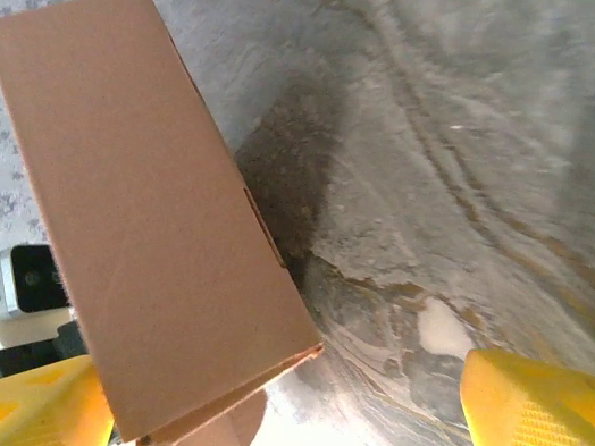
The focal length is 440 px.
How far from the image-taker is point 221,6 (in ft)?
0.552

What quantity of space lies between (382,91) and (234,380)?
0.073m

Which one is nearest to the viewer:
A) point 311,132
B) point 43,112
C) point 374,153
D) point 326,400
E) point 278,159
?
point 43,112

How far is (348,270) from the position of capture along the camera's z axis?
0.148m

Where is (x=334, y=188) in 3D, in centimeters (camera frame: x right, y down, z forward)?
(1.1, -1.1, 14.0)

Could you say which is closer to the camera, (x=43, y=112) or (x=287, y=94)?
(x=43, y=112)

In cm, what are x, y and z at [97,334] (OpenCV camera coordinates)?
(-3.8, 2.1, 8.3)

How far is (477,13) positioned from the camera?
79 millimetres

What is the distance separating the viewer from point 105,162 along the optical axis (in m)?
0.093

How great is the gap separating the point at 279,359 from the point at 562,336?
0.176 ft

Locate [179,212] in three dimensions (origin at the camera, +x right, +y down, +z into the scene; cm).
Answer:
(-2.5, -0.2, 9.2)

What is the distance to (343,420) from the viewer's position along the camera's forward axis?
19.0 cm

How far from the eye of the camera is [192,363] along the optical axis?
0.274 feet

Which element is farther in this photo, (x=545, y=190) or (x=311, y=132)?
(x=311, y=132)

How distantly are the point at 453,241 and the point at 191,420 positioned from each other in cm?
6.8

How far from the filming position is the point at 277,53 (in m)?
0.144

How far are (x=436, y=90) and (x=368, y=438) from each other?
138 mm

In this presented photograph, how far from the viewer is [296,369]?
221 mm

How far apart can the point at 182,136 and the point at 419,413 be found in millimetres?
107

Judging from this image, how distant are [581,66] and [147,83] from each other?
86 millimetres

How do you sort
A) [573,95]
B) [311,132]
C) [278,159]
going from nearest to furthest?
[573,95]
[311,132]
[278,159]

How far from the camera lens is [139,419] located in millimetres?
80
